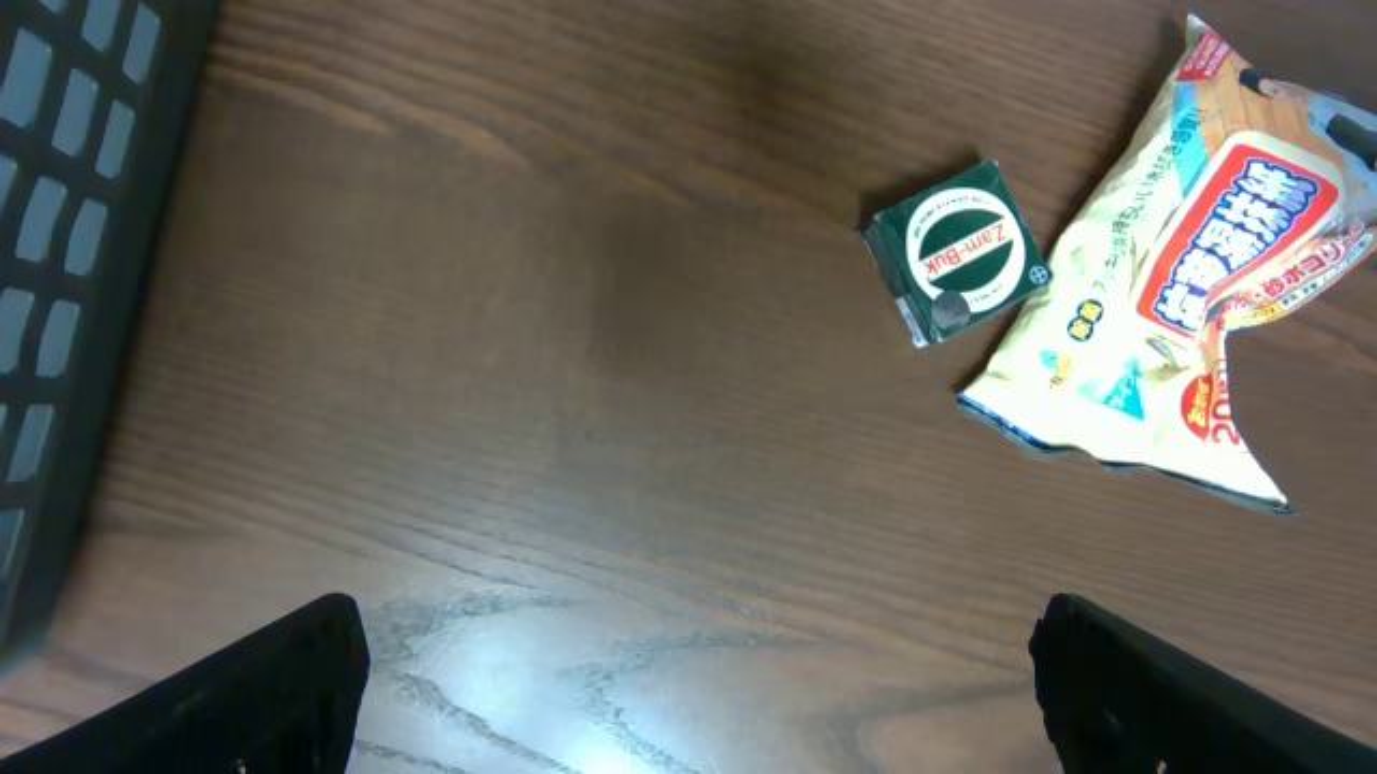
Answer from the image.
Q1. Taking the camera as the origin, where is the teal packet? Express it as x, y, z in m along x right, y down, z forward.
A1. (0.112, -0.065, 0.304)

